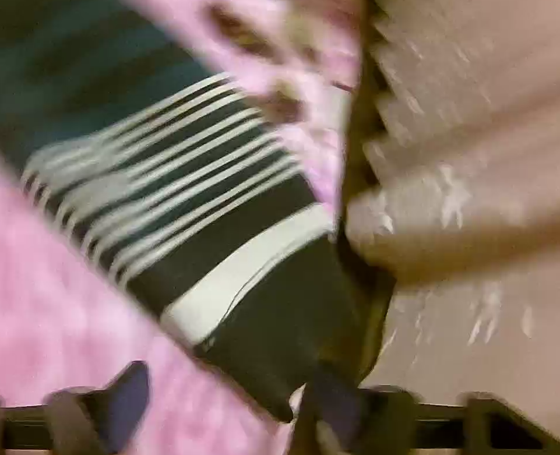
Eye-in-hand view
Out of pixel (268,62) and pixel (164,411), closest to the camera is pixel (164,411).
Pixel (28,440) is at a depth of 6.7 cm.
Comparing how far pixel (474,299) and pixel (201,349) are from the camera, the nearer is pixel (201,349).
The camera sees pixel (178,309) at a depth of 23.9 cm.
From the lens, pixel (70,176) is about 22.4 cm away.
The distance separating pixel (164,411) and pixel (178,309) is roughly 5.9 cm.
